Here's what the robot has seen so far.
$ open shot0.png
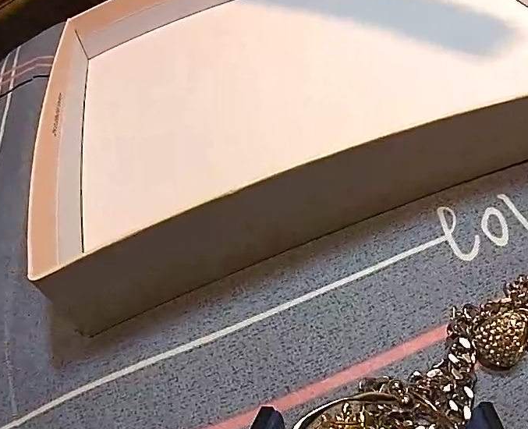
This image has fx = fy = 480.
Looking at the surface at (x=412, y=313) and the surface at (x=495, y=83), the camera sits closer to the surface at (x=412, y=313).
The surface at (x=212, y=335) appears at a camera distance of 6.1 inches.
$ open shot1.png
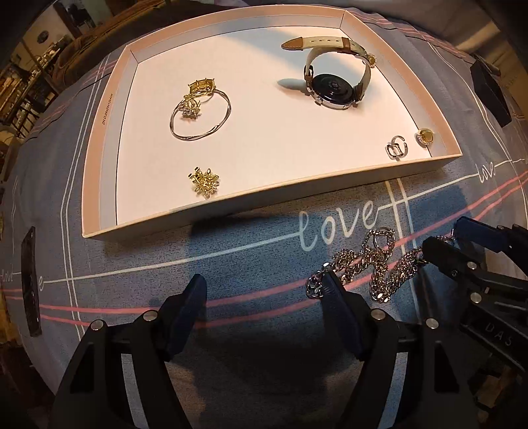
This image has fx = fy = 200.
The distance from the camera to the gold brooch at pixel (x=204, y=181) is 5.0 inches.
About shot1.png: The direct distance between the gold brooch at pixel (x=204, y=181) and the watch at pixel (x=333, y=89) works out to 5.0 inches.
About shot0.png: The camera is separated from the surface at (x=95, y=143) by 9.8 inches.
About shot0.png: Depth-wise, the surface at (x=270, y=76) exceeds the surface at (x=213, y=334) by 3.7 inches.
